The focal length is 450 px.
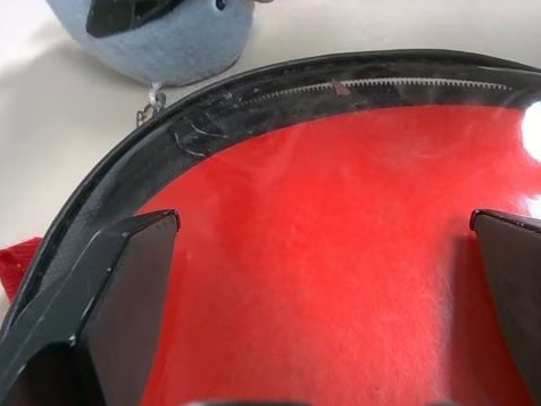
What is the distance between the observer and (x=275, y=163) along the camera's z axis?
0.133m

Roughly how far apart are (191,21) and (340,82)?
6.4 cm

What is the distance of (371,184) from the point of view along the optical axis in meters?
0.123

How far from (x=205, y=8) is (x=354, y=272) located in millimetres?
116

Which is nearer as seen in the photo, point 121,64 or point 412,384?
point 412,384

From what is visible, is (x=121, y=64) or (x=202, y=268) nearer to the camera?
(x=202, y=268)

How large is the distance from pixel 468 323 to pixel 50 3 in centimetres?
17.9

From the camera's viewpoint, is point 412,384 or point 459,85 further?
point 459,85

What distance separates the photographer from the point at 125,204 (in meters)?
0.122

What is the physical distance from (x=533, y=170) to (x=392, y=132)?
1.57 inches

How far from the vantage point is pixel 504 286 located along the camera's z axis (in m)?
0.094

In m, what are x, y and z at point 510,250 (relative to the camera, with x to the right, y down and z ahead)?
(0.049, 0.010, 0.089)

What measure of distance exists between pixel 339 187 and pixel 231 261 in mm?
36

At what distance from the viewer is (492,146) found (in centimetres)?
12.4

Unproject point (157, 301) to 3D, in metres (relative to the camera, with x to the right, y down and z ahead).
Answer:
(-0.024, 0.021, 0.096)

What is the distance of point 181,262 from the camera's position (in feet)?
0.383

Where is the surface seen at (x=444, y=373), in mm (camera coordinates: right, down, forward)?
(37, 36, 93)

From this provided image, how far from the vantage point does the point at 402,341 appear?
97mm

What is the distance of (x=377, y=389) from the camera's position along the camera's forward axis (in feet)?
0.305

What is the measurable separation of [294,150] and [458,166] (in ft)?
0.155

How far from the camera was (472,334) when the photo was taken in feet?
0.317
